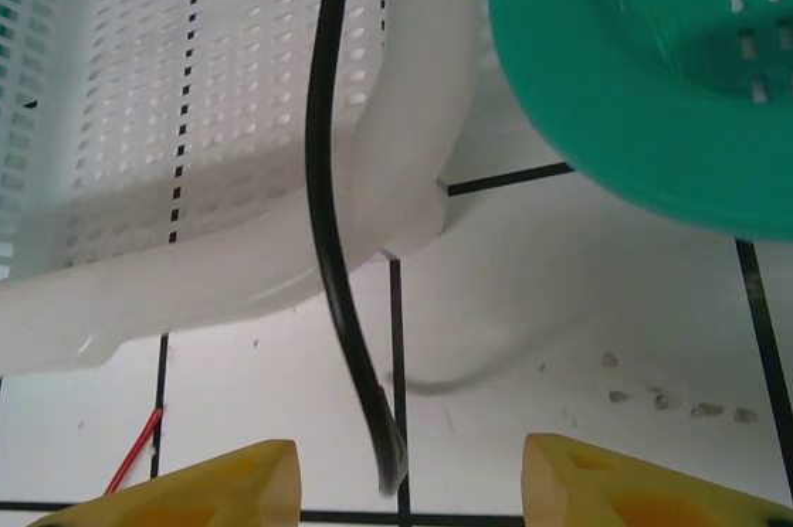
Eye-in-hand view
Operator: Tell me the gap between the fingertips and the white basket at (122, 112). Measure in cm. Say it as you would aloud.
Robot: twenty-three centimetres
Operator: In this camera frame, is the teal basket at (674, 48) above or below where the gripper is pointing, i.e. should it move up or down?
Robot: up
Operator: Should the end effector go left or right so it's aligned with the teal basket at (674, 48)?
Robot: right
